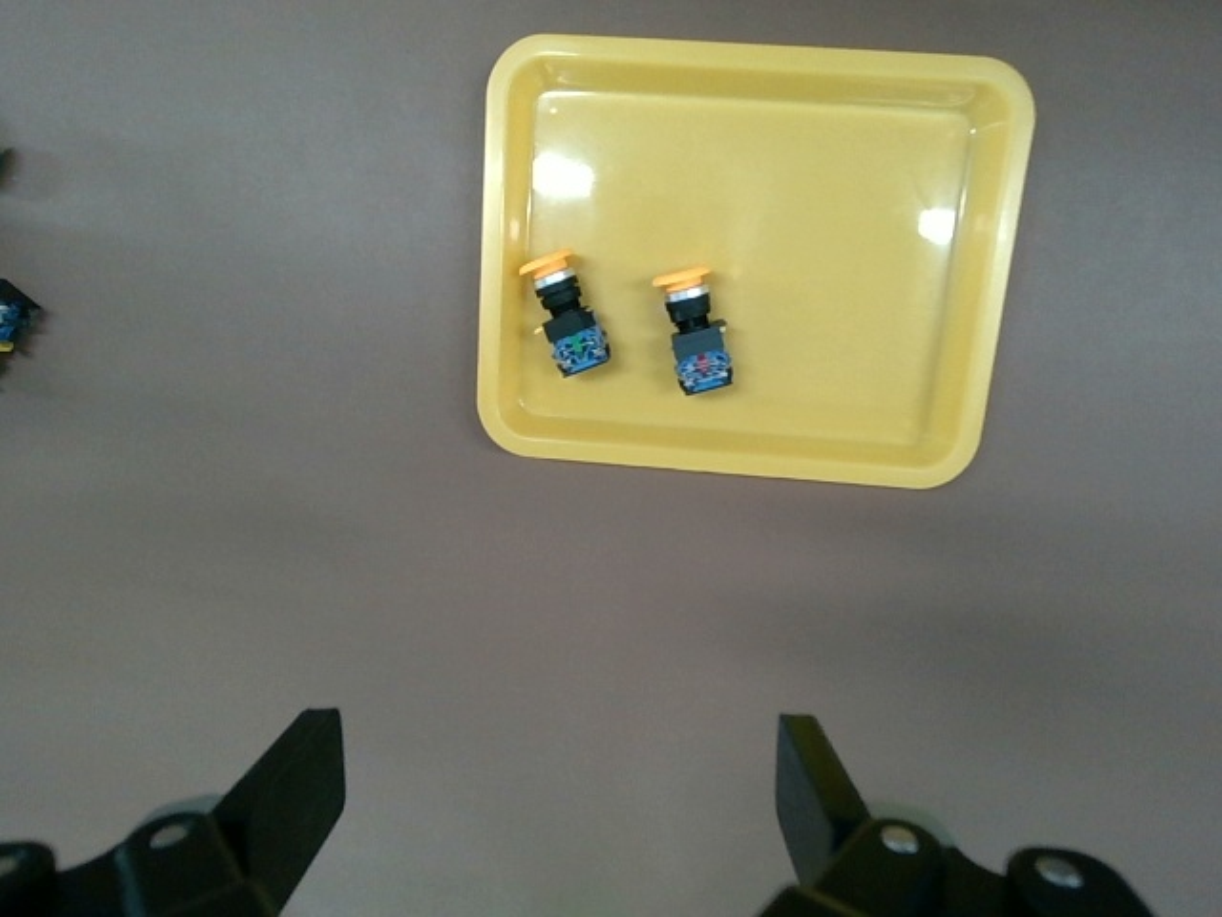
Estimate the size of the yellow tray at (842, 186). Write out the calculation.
Physical size ≈ 33.4 cm
Edges: (484, 246), (1007, 275)
Size in the image = √((1007 − 484)² + (275 − 246)²) = 524 px
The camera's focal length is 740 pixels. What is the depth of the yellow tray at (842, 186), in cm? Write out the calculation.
Depth = focal length × physical size ÷ size in the image = 740 × 33.4 ÷ 524 = 47.2 cm
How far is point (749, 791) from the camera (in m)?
0.573
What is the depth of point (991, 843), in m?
0.565
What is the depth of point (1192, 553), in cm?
51.1
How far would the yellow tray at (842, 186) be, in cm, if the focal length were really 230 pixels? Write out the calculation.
Depth = focal length × physical size ÷ size in the image = 230 × 33.4 ÷ 524 = 14.7 cm
